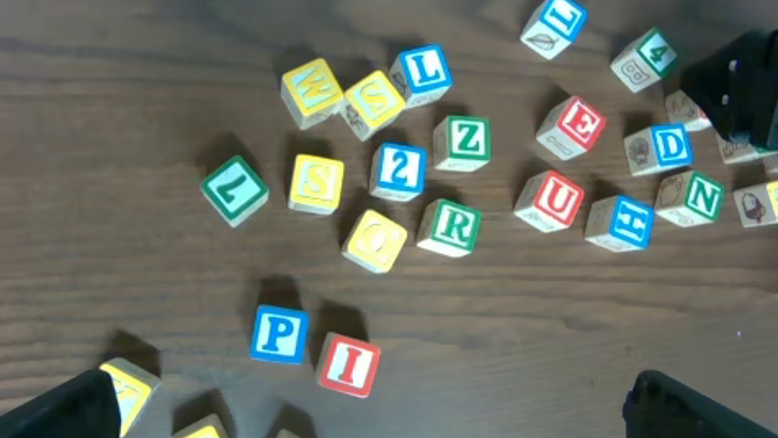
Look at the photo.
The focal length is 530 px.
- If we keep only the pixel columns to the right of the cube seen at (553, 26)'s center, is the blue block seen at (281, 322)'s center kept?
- No.
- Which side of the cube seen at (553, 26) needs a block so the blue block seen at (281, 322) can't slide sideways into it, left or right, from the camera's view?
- Left.
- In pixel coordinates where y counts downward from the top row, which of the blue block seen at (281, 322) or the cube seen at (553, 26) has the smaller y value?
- The cube.
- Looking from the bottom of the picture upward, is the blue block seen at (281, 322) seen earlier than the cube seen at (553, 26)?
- Yes.
